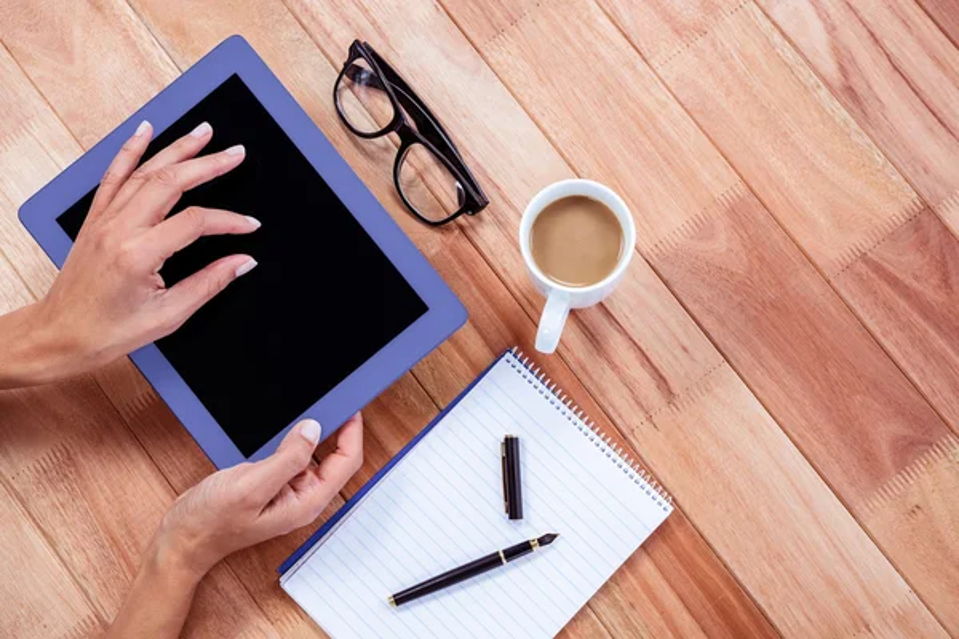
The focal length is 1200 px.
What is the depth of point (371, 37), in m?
0.851
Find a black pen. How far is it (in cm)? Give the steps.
Pixel: (470, 569)
Edges: (389, 601), (558, 535)
Size in pixels = √((558 - 389)² + (601 - 535)²) = 181 px
Real size ≈ 12.3 cm
Distance = focal length × real size / size in pixels = 1200 × 12.3 / 181 = 81.5 cm
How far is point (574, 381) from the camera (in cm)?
83.8
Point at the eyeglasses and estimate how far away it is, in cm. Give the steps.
Pixel: (417, 138)
Edges: (350, 45), (467, 214)
Size in pixels = √((467 - 350)² + (214 - 45)²) = 206 px
Real size ≈ 14.4 cm
Distance = focal length × real size / size in pixels = 1200 × 14.4 / 206 = 83.9 cm
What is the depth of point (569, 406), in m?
0.834
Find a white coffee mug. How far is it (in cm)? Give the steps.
Pixel: (573, 293)
Edges: (550, 352), (592, 181)
Size in pixels = √((592 - 550)² + (352 - 181)²) = 176 px
Real size ≈ 10.9 cm
Distance = focal length × real size / size in pixels = 1200 × 10.9 / 176 = 74.3 cm
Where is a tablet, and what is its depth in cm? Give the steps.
Pixel: (298, 283)
Edges: (170, 85), (349, 414)
Size in pixels = √((349 - 170)² + (414 - 85)²) = 375 px
Real size ≈ 23.7 cm
Distance = focal length × real size / size in pixels = 1200 × 23.7 / 375 = 75.8 cm
